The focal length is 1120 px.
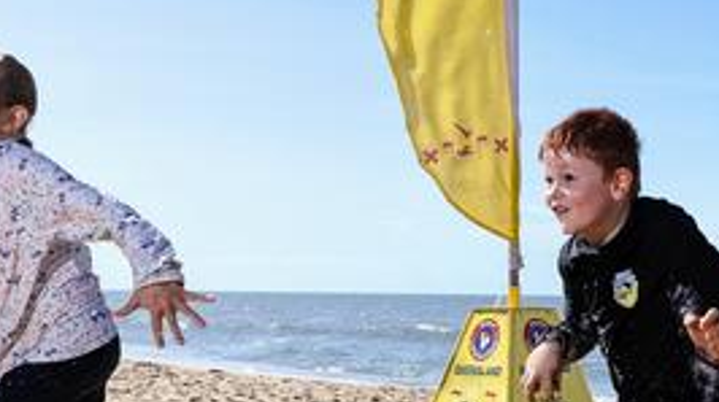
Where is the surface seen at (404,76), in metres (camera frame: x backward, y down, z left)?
(-4.51, -0.49, -0.18)

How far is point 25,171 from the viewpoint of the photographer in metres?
3.43

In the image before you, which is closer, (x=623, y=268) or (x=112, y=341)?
(x=623, y=268)

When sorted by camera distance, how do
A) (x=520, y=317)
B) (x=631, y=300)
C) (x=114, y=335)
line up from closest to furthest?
(x=631, y=300) → (x=114, y=335) → (x=520, y=317)

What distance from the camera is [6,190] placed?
3.42 metres

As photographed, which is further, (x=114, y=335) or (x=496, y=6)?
(x=496, y=6)

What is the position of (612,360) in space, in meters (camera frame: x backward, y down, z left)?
(-2.86, 0.42, -0.66)

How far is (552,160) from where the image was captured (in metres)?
2.83

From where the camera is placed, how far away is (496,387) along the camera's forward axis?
4196 millimetres

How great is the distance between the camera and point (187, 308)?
3110 mm

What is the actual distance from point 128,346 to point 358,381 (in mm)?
9131

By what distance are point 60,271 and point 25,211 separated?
0.65 feet

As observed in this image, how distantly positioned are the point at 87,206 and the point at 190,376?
485 inches

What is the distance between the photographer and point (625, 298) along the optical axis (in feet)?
9.05

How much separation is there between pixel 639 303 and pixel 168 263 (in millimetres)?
1299

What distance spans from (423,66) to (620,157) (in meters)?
1.73

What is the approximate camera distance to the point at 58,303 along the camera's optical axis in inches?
132

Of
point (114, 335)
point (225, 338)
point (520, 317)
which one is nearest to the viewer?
point (114, 335)

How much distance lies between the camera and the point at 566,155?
2.80 meters

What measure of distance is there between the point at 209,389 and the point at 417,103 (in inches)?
361

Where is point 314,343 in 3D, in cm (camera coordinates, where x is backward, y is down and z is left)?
(-3052, 389, 117)

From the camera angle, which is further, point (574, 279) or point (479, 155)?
point (479, 155)

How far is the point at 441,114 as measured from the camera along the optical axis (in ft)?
14.5
